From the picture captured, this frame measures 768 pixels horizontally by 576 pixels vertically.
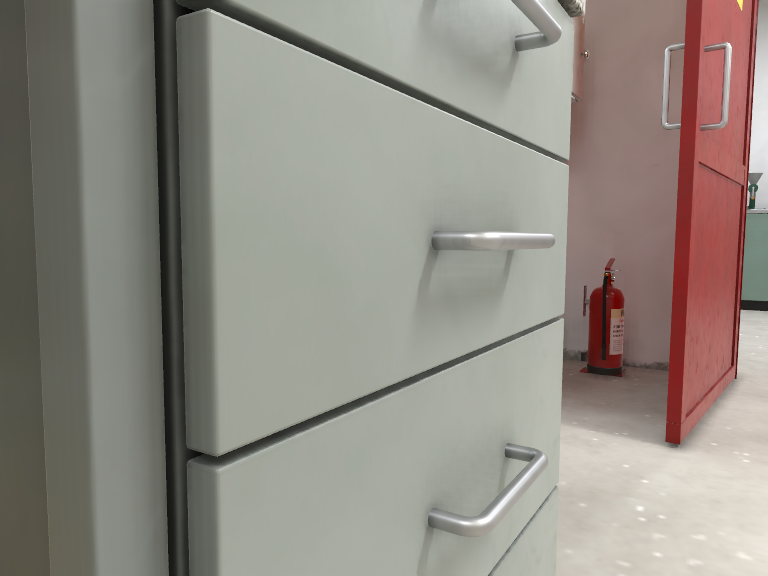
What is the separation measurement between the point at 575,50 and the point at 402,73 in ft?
7.792

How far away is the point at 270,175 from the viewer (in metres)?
0.228

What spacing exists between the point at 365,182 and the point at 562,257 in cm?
38.2

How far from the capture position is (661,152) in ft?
8.483

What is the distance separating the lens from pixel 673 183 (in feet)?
8.428

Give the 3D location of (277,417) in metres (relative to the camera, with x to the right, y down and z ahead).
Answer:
(-0.044, 0.054, 0.239)

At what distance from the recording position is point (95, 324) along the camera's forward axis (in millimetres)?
190

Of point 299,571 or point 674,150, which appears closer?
point 299,571

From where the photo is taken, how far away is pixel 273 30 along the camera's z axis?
0.233m

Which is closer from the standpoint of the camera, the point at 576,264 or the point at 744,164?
the point at 744,164

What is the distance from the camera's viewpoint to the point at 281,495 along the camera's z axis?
0.244 m

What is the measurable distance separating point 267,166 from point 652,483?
147.9 cm

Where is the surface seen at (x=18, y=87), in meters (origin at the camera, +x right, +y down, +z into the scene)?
(-0.166, -0.091, 0.262)

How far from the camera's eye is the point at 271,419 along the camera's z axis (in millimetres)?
236

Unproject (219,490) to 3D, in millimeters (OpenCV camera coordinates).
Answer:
(-61, 75, 214)

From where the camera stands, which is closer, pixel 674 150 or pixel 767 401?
pixel 767 401

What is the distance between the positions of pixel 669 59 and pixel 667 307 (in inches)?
52.00

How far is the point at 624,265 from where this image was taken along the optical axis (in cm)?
270.0

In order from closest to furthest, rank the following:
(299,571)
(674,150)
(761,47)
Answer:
(299,571) < (674,150) < (761,47)

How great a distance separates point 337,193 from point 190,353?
99 mm

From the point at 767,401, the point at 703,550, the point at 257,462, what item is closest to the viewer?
the point at 257,462

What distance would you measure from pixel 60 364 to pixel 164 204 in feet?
0.218

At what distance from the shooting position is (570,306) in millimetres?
2844
